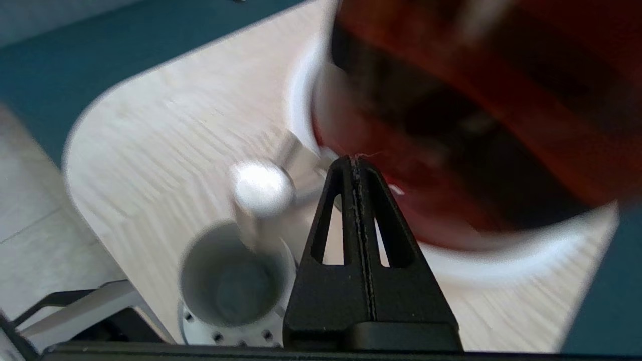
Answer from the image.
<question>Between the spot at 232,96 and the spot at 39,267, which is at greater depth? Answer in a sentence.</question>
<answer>The more distant is the spot at 39,267.</answer>
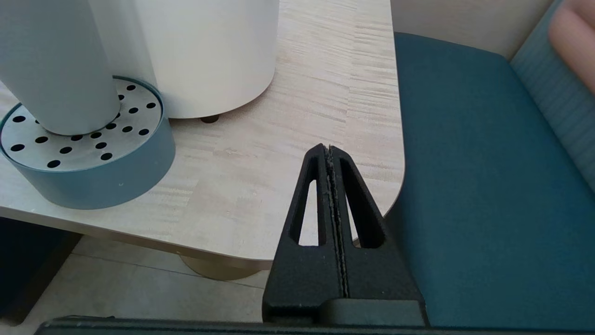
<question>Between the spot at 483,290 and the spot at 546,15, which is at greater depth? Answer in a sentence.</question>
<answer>The more distant is the spot at 546,15.</answer>
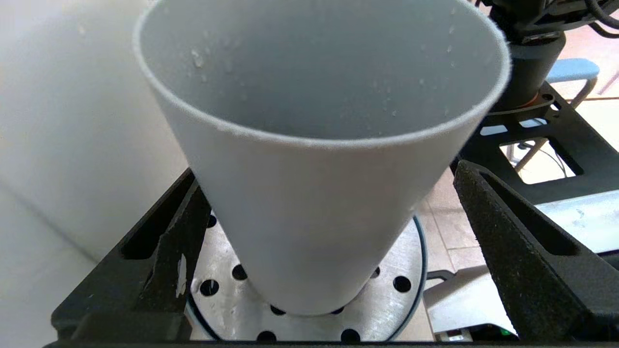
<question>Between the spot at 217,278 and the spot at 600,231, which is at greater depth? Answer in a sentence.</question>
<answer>The more distant is the spot at 600,231.</answer>
